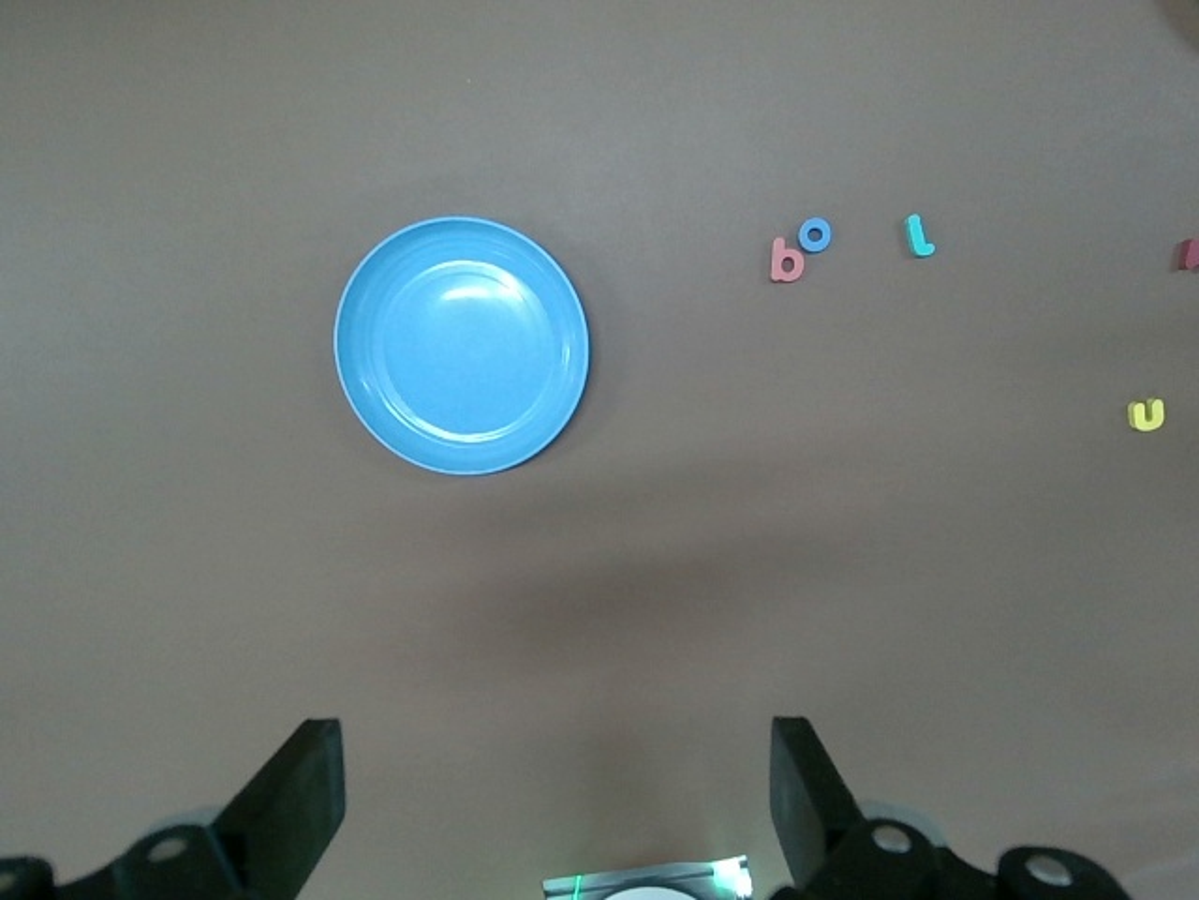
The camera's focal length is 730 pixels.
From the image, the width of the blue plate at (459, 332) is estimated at 20 cm.
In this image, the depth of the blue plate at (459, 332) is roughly 58 cm.
